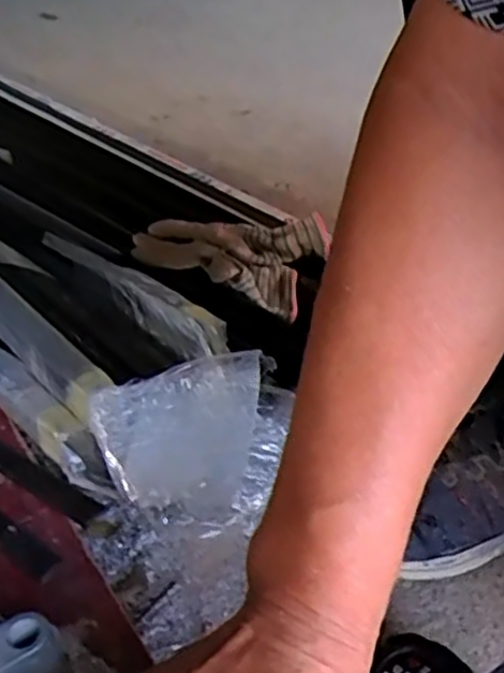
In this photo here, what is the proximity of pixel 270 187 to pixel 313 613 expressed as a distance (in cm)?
82.3

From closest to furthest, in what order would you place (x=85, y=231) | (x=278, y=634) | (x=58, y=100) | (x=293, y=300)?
(x=278, y=634), (x=293, y=300), (x=85, y=231), (x=58, y=100)

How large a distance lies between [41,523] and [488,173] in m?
0.379

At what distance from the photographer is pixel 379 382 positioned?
28.8cm

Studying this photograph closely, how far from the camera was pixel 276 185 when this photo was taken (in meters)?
1.041

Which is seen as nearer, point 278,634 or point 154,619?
point 278,634

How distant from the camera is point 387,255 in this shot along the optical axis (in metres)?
0.287

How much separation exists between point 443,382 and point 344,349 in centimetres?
4.3

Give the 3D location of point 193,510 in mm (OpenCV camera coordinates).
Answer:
(-40, 120, 505)

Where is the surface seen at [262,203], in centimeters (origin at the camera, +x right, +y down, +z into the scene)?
(1.4, -17.8, 96.6)

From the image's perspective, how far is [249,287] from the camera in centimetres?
71.2

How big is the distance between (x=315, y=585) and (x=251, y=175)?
0.853 m

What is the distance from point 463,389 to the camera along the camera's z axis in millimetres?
301

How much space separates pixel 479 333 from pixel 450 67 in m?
0.106

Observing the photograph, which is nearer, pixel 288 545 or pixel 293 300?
pixel 288 545

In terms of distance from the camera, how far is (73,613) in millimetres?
456

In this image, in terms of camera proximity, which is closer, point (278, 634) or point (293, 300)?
point (278, 634)

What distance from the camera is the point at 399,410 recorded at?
28.6 cm

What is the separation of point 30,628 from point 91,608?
85 mm

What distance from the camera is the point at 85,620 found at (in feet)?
1.483

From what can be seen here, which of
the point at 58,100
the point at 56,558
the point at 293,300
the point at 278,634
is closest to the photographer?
the point at 278,634

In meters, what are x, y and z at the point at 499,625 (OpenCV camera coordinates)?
(0.163, 0.191, 0.471)

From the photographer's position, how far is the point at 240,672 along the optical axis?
0.269 metres
